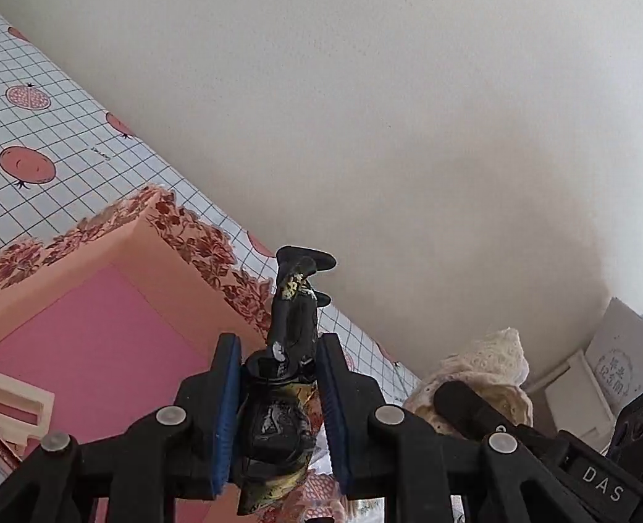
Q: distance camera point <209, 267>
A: 31.7cm
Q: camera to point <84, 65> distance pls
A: 50.4cm
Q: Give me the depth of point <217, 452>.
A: 7.1cm
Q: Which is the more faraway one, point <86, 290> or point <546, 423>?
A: point <546, 423>
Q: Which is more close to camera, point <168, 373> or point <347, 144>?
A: point <168, 373>
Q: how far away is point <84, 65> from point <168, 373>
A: 55.8cm
